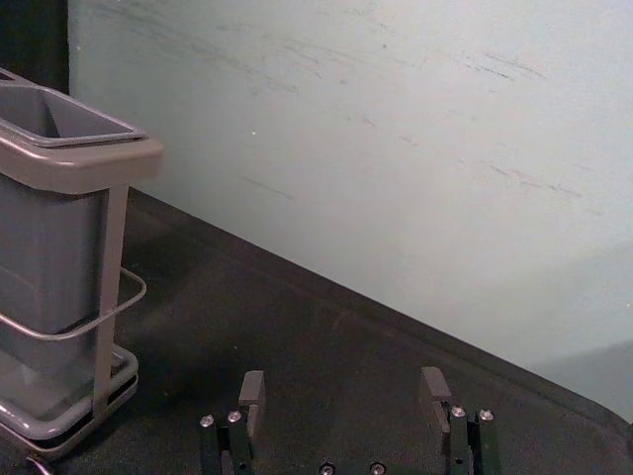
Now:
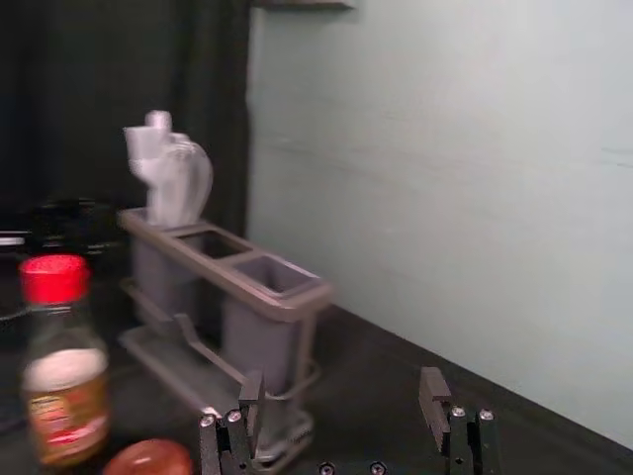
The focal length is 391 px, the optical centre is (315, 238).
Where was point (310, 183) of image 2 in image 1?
[158, 66]
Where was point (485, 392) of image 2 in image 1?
[361, 311]
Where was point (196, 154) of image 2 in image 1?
out of view
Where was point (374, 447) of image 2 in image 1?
[231, 389]
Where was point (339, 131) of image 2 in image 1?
out of view
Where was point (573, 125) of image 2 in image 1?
[464, 28]
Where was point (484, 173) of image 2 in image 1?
[368, 74]
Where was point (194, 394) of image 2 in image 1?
out of view
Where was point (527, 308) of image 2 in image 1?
[395, 227]
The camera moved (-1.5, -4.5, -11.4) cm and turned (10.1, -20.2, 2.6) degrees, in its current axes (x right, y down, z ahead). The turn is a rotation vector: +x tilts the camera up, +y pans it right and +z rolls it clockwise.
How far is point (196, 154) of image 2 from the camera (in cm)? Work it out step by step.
In image 1: out of view, so can't triangulate
Depth ≈ 36.3 cm
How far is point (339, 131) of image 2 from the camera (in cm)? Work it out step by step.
In image 1: out of view, so can't triangulate
Depth ≈ 87.1 cm
